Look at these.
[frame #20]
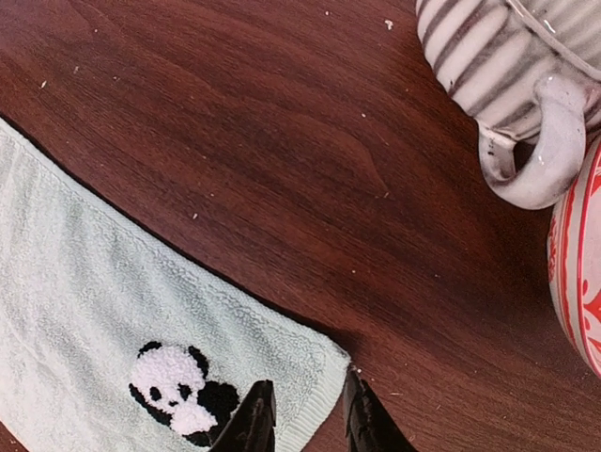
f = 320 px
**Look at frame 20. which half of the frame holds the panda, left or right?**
left

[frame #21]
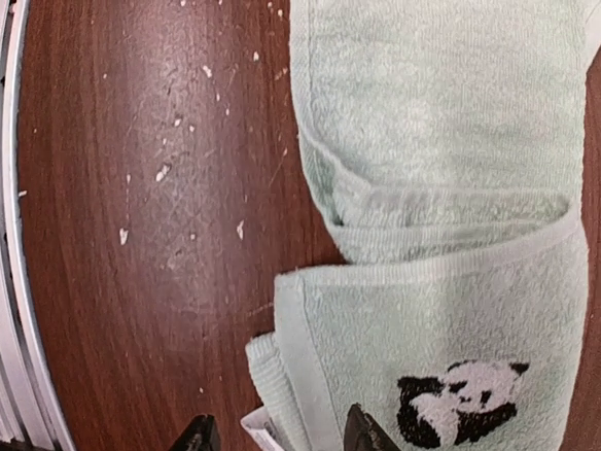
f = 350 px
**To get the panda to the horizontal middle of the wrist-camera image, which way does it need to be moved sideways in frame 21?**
left

